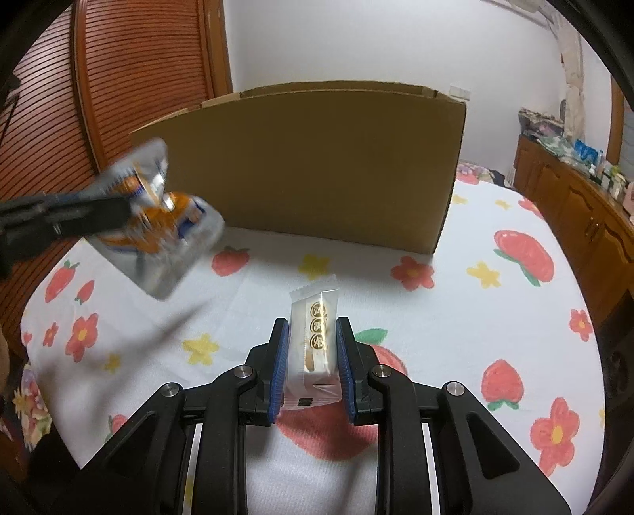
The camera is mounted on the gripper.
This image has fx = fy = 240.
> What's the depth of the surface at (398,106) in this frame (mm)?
115 millimeters
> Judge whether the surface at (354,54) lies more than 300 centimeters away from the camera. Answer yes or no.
No
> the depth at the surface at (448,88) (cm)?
128.4 centimeters
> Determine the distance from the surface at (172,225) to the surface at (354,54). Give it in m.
2.055 meters
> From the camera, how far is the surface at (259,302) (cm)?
16.7 centimeters
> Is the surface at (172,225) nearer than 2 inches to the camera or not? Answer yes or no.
No
